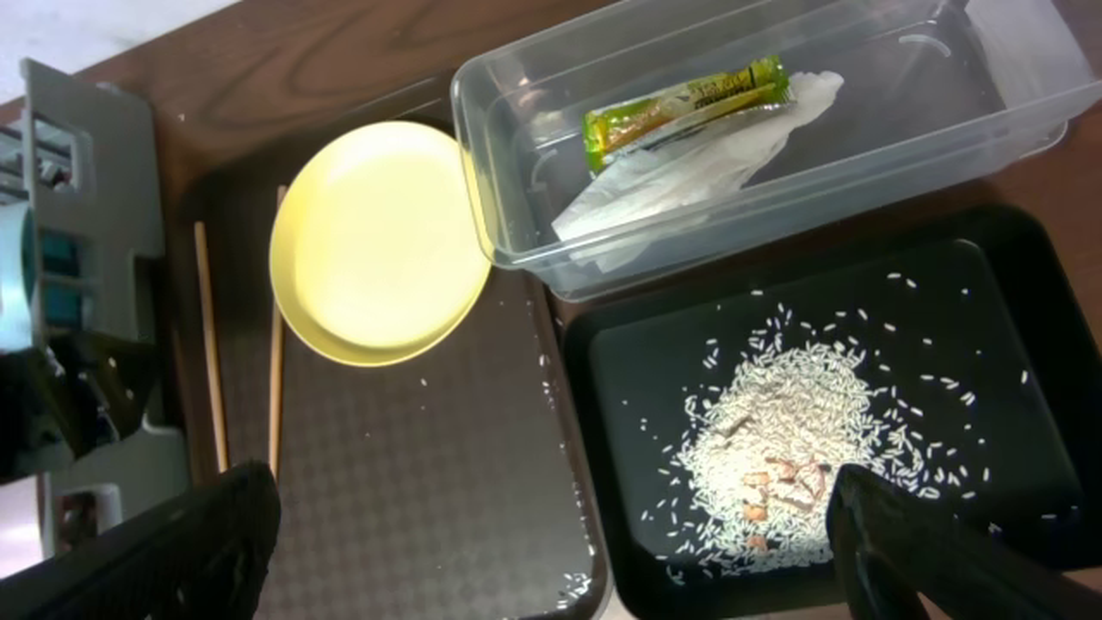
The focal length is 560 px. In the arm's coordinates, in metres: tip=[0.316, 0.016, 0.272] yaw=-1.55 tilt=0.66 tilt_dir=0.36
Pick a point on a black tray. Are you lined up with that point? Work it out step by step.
Black tray: pixel (1008, 328)
Going straight down, the gripper lands at: (655, 441)
Offset right in the picture ≈ 0.203 m
Offset up in the picture ≈ 0.068 m
Picture right, in the arm's axes = (cos(yaw), sin(yaw)) = (cos(-1.55), sin(-1.55)) = (0.021, -1.000)
Picture up, in the arm's axes = (-sin(yaw), cos(yaw)) = (1.000, 0.021)
Move = offset right · picture right + offset up · picture up = 0.203 · (0.021, -1.000) + 0.068 · (1.000, 0.021) = (0.072, -0.202) m
New position = tip + move = (0.316, 0.016) + (0.072, -0.202) = (0.388, -0.186) m
Distance to move = √(0.072² + (-0.202)²) = 0.214 m
Lined up (within 0.02 m)? 0.214 ≥ 0.02, so no
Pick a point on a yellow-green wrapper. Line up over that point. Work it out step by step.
Yellow-green wrapper: pixel (617, 123)
Going straight down, the gripper lands at: (655, 441)
Offset right in the picture ≈ -0.018 m
Offset up in the picture ≈ 0.209 m
Picture right, in the arm's axes = (cos(yaw), sin(yaw)) = (cos(-1.55), sin(-1.55)) = (0.021, -1.000)
Picture up, in the arm's axes = (-sin(yaw), cos(yaw)) = (1.000, 0.021)
Move = offset right · picture right + offset up · picture up = -0.018 · (0.021, -1.000) + 0.209 · (1.000, 0.021) = (0.209, 0.022) m
New position = tip + move = (0.316, 0.016) + (0.209, 0.022) = (0.525, 0.038) m
Distance to move = √(0.209² + 0.022²) = 0.210 m
Already lined up (within 0.02 m)? 0.210 ≥ 0.02, so no
